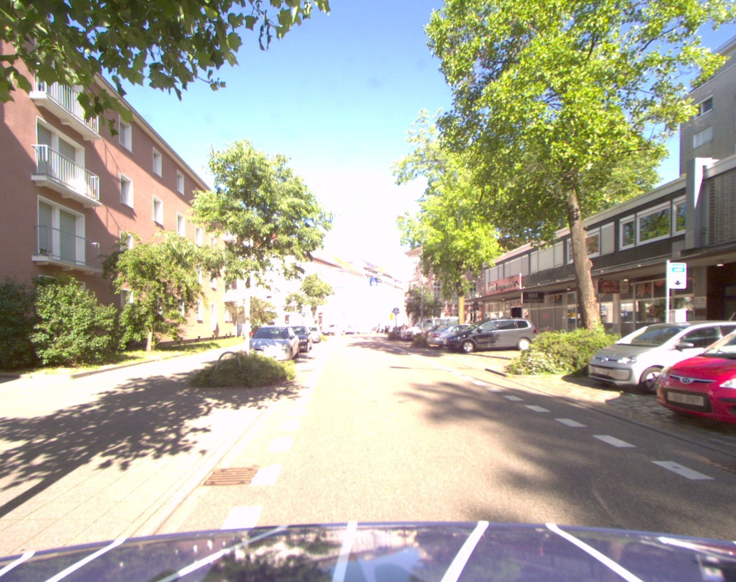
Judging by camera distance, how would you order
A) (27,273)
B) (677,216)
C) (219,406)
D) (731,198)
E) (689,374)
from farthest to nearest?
(677,216) > (731,198) > (27,273) > (219,406) > (689,374)

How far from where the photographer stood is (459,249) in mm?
22666

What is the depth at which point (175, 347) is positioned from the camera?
20.7 m

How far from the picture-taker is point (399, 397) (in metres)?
8.42

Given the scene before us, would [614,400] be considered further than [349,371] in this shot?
No

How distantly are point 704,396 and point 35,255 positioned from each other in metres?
18.1

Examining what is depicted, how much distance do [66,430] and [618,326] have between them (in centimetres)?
2269

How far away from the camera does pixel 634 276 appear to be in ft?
59.0

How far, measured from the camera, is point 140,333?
16.9 m

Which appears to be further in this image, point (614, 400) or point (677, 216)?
point (677, 216)

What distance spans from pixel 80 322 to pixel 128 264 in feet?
15.6

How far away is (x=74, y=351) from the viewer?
10768 millimetres

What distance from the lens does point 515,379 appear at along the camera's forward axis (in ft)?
35.2

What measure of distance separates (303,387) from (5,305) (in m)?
8.76

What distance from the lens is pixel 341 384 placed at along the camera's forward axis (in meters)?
10.4

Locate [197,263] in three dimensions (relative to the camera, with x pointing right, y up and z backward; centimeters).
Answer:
(-430, 65, -965)

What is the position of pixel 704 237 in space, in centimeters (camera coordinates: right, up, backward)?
(1291, 198, -1575)

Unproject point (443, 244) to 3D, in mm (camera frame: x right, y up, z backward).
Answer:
(4849, 2908, -25807)

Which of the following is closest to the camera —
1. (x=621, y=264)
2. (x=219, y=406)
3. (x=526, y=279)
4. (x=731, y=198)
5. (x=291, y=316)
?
(x=219, y=406)

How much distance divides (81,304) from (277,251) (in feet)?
20.6

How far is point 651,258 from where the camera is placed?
1845cm

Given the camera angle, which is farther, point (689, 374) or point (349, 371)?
point (349, 371)

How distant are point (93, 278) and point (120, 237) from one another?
9.74ft
